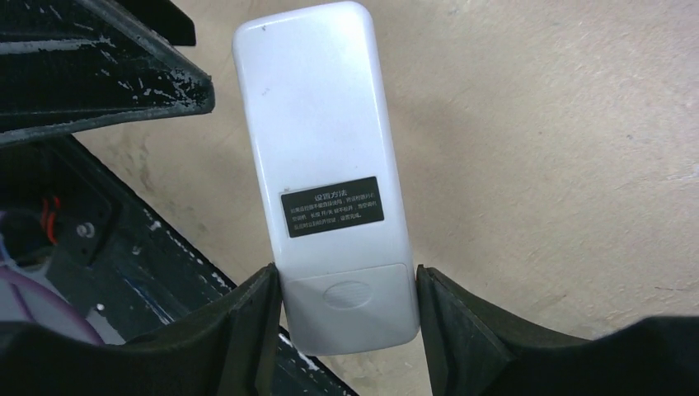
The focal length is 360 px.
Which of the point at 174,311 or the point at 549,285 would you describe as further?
the point at 174,311

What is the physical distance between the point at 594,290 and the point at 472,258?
0.215 ft

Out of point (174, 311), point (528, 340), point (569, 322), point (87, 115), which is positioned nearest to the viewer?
point (528, 340)

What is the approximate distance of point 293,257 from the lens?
0.136 meters

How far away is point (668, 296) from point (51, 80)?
0.272 meters

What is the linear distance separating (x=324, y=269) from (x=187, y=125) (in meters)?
0.208

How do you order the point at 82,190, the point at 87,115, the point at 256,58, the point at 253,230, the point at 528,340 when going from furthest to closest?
the point at 82,190, the point at 253,230, the point at 256,58, the point at 87,115, the point at 528,340

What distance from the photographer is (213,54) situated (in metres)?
0.268

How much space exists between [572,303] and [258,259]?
0.675ft

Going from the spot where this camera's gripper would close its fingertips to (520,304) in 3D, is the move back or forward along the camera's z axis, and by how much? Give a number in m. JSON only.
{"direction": "forward", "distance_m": 0.058}

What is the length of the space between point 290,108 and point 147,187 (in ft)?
0.753

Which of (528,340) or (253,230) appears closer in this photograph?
(528,340)

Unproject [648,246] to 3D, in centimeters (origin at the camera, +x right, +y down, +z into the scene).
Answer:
(15.2, 2.2, 18.3)

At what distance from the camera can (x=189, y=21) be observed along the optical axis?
0.176 metres

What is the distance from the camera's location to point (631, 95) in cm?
18.1

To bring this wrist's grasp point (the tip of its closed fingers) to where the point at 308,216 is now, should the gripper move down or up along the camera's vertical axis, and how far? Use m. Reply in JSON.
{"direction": "up", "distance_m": 0.021}

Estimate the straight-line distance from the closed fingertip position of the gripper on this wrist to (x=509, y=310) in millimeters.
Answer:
116

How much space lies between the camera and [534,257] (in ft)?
0.663

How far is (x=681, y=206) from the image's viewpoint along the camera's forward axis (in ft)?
0.583

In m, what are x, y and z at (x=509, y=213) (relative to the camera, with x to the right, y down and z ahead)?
(0.088, 0.006, 0.205)

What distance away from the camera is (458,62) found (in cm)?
20.9

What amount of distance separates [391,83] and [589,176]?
124 mm

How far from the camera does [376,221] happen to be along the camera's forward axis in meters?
0.133

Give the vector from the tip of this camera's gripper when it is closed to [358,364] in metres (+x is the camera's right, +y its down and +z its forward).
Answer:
(0.003, 0.084, 0.096)

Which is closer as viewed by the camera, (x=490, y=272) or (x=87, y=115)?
(x=87, y=115)

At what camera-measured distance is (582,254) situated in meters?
0.194

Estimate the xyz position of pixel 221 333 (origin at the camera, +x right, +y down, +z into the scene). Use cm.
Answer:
(-2.9, 2.8, 7.6)
